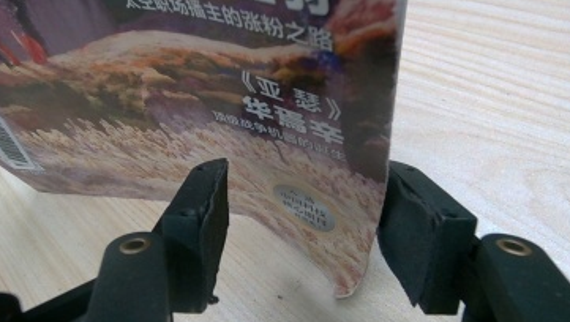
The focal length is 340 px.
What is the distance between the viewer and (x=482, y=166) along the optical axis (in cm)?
15.5

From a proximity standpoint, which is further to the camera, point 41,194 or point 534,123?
point 41,194

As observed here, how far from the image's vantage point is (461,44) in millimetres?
200

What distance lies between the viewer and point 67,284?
15.3 centimetres

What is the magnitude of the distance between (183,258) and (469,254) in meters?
0.06

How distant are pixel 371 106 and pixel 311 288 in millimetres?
96

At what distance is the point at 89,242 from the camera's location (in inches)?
6.47

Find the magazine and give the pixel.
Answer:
[198,74]

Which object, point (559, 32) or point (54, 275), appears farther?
point (559, 32)

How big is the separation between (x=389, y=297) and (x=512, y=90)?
0.12 metres

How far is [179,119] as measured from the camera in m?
0.09

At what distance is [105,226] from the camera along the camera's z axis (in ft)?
0.55

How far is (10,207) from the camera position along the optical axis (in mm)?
185

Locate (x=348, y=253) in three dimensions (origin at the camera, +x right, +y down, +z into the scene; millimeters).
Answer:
(20, 30, 112)

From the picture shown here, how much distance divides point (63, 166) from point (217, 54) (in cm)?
12.8

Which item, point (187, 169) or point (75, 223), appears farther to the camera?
point (75, 223)

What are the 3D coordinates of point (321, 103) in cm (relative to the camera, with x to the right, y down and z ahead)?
(0.7, -1.1, 6.6)

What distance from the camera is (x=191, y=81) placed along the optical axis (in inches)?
3.09
